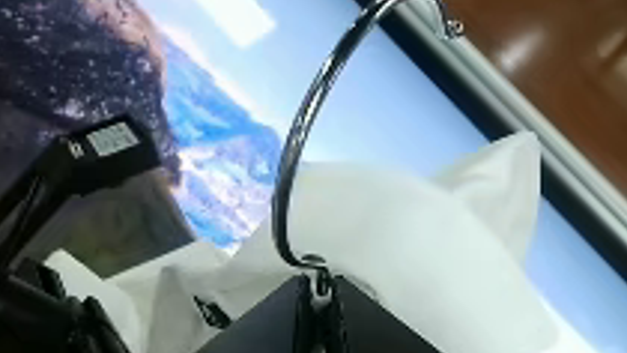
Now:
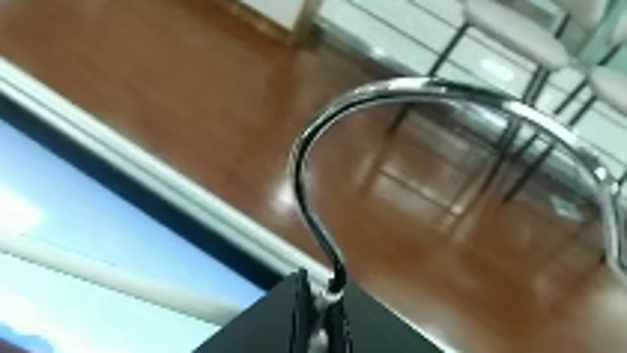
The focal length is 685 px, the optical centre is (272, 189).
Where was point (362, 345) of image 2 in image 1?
on the gripper
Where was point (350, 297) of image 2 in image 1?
on the gripper
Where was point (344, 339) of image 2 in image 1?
on the gripper
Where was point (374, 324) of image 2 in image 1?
on the gripper
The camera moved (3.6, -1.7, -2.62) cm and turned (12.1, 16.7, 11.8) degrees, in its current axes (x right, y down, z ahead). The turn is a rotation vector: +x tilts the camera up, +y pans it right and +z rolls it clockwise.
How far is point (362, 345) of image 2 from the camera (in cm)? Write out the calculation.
Same point in image 1: it moves with the camera, so can't triangulate
Depth ~ 13.0 cm
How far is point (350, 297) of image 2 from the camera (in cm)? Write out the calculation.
Same point in image 1: it moves with the camera, so can't triangulate
Depth ~ 15.5 cm
